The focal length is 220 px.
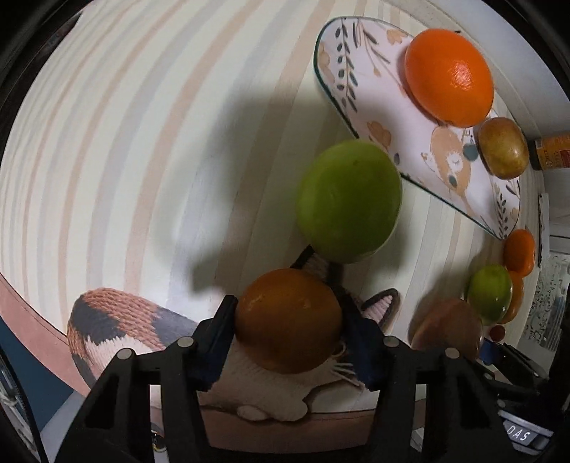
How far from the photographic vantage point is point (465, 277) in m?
0.16

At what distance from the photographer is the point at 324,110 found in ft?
0.42

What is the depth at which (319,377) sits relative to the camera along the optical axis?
0.476 feet

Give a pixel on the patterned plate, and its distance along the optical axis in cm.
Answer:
(385, 118), 12.7 cm

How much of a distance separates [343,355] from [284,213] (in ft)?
0.37

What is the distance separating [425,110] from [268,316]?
0.645 ft

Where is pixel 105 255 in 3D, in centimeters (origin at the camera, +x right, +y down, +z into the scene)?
(-12.5, 0.9, 11.2)

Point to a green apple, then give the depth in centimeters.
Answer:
(351, 199), 8.4 centimeters

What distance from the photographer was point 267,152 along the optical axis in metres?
0.12

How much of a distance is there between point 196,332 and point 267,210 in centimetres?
7.8

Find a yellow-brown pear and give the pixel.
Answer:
(502, 147)

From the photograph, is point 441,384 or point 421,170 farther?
point 421,170

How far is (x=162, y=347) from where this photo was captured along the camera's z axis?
124 mm

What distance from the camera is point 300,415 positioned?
0.15 m

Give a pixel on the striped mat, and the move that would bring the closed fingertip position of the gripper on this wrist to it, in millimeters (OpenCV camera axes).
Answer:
(142, 142), offset (-95, -101, -20)

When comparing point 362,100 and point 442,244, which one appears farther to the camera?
point 442,244

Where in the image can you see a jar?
(552, 150)

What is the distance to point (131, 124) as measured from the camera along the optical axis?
0.11 m

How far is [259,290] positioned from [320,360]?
4.6cm

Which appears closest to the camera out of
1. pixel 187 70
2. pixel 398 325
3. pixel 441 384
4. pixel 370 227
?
pixel 441 384

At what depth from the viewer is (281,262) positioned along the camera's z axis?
13.2 centimetres

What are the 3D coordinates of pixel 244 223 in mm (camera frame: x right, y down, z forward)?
(-25, -11, 127)
